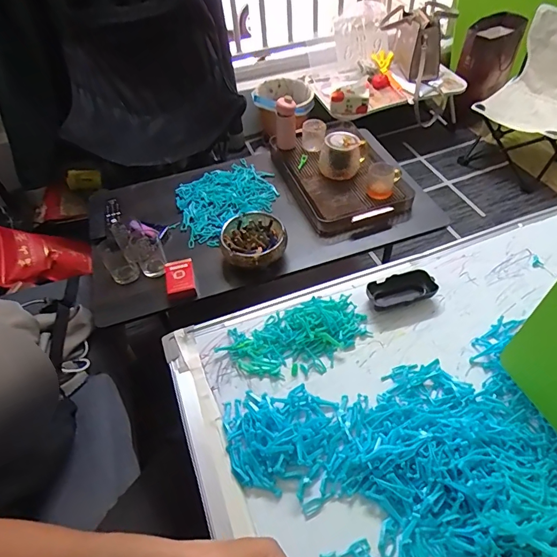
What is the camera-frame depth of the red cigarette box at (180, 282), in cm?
86.0
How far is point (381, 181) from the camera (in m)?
0.931
